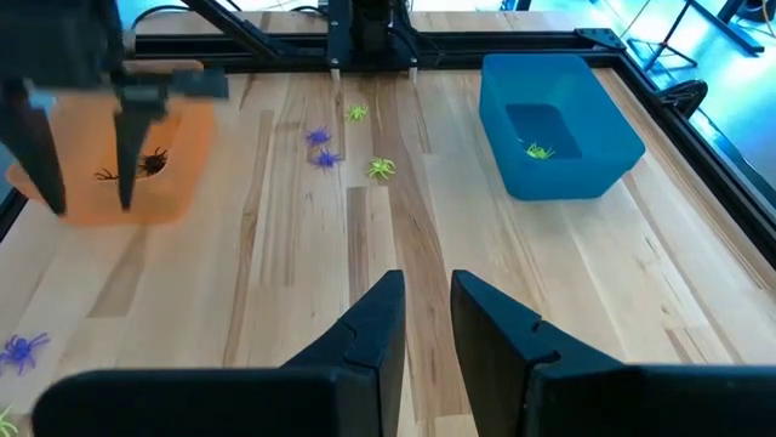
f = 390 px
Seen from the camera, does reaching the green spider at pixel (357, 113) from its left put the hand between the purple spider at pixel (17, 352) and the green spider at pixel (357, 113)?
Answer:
yes
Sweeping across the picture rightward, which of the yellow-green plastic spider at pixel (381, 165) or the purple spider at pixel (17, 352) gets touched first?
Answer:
the purple spider
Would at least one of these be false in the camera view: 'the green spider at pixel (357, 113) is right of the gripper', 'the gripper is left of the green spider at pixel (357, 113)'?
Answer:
yes
